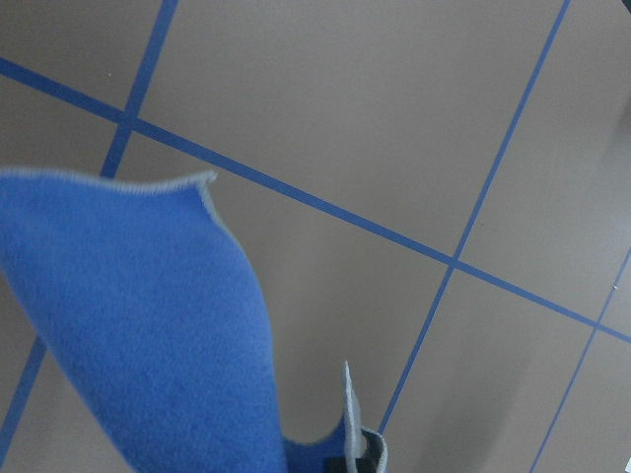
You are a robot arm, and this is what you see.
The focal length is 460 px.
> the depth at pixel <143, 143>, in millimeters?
about 350 millimeters
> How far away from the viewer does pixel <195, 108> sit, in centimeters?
about 36 centimeters
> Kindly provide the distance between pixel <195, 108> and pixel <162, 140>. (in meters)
about 0.04 meters
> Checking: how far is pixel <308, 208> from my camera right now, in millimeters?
about 437 millimeters
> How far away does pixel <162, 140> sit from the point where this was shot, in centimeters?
about 36 centimeters
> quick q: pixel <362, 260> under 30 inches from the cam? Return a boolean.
true
